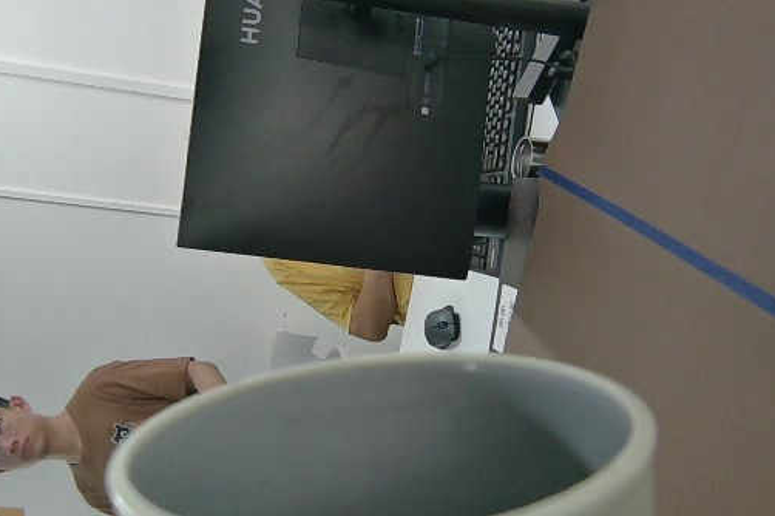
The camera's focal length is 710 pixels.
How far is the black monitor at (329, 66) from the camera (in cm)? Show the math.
Real size ~ 31.0 cm
Edge pixels: (201, 52), (487, 84)
Size in pixels = sqrt((487 - 201)**2 + (84 - 52)**2) = 288 px
Depth = focal length * real size / size in pixels = 710 * 31.0 / 288 = 76.4 cm
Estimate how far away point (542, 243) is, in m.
0.683
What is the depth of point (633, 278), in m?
0.532
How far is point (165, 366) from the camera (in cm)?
199.4
